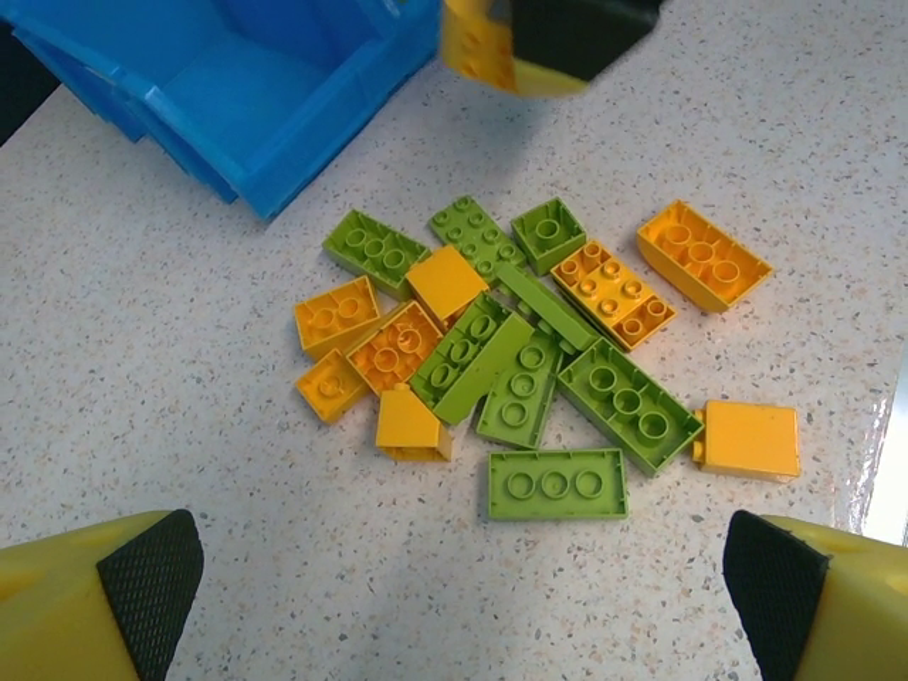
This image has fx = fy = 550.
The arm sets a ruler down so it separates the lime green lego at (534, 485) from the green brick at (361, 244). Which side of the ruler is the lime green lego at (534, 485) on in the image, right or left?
right
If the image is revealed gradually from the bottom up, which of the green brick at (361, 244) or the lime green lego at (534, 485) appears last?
the green brick
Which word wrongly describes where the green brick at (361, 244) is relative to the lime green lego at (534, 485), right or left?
right
